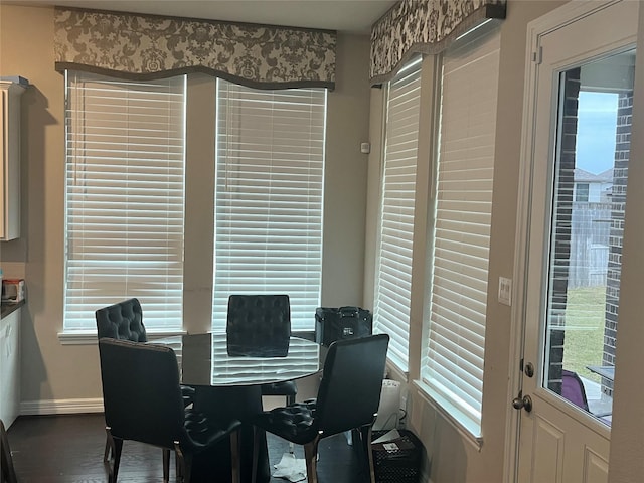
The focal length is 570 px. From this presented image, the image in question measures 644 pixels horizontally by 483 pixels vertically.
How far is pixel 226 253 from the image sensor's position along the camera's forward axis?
14.6 feet

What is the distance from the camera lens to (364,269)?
15.3ft

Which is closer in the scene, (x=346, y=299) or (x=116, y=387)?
(x=116, y=387)

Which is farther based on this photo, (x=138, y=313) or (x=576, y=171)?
(x=138, y=313)

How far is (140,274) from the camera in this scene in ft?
14.3

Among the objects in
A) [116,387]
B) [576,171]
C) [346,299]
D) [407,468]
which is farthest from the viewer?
[346,299]

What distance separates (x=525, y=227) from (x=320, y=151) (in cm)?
250

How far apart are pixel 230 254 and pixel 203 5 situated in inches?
71.1

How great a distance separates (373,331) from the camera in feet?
14.6

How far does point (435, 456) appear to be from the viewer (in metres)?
3.16

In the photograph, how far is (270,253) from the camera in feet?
14.9

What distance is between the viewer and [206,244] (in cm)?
437

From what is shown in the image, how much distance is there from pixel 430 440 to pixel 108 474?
1856 mm

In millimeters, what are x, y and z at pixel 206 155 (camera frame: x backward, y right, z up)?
(-4312, -874, 652)

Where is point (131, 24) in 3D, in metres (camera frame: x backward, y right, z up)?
(-4.11, -1.38, 1.57)

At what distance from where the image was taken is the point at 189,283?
14.3 ft

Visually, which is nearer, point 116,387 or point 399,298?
point 116,387

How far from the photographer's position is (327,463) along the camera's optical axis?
3580 millimetres

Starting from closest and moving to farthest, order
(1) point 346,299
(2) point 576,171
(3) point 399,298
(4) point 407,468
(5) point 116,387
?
(2) point 576,171 → (5) point 116,387 → (4) point 407,468 → (3) point 399,298 → (1) point 346,299

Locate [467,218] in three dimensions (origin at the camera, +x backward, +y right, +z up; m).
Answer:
(-2.86, 0.73, 0.11)

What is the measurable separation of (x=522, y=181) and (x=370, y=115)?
7.87ft

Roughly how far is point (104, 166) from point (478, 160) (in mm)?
2816

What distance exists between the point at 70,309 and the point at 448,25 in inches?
130
